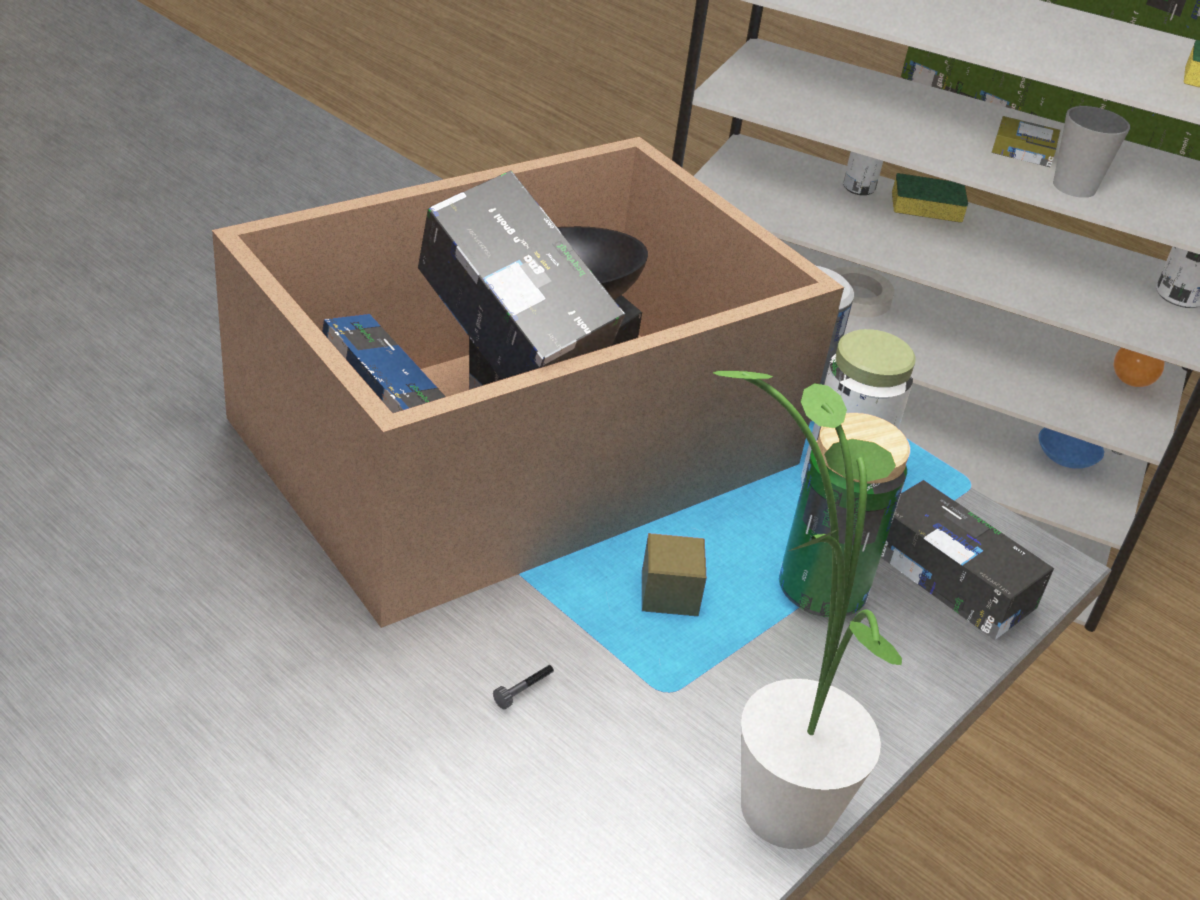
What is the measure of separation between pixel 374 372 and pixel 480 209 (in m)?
0.146

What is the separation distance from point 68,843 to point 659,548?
16.54 inches

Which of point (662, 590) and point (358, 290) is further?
point (358, 290)

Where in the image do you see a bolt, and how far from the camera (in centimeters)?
(507, 694), 89.6 centimeters

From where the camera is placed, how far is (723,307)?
1.136 meters

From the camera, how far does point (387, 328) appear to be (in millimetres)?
1129

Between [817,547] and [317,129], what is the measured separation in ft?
2.682

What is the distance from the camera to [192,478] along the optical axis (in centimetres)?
104.4

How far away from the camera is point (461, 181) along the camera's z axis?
3.583ft

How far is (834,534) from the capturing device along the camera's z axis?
0.731m

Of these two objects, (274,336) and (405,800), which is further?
(274,336)

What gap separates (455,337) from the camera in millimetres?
1178

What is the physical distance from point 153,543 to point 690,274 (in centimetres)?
47.8

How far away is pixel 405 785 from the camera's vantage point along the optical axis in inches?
33.40

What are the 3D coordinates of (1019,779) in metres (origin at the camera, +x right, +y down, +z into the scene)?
(0.598, 0.470, 1.988)

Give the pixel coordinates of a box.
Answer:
(514, 279)

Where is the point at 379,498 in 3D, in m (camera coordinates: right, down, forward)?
(-0.139, 0.031, 0.878)

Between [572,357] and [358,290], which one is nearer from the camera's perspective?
[572,357]

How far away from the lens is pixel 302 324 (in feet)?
3.013
